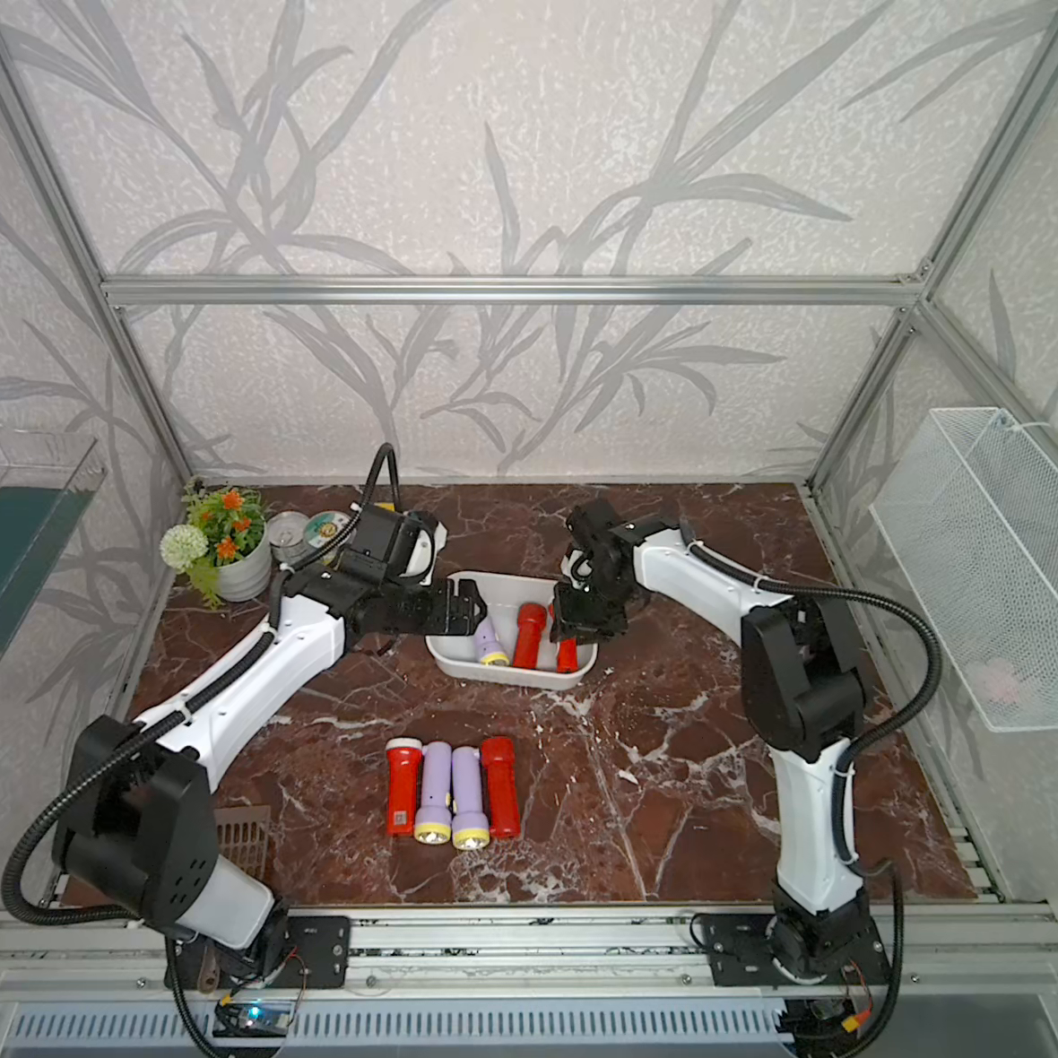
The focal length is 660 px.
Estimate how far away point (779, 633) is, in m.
0.56
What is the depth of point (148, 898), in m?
0.43
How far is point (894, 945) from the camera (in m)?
0.74
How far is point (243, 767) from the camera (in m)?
0.90
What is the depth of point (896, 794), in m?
0.87
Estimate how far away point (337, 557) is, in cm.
68.0
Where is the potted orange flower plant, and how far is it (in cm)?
(223, 546), 96.9 cm
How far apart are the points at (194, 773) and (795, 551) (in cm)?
103.1
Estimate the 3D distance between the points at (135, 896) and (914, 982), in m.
0.81
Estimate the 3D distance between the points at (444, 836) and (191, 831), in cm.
44.0
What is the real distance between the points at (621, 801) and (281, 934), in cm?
43.9
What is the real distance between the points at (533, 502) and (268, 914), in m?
0.78
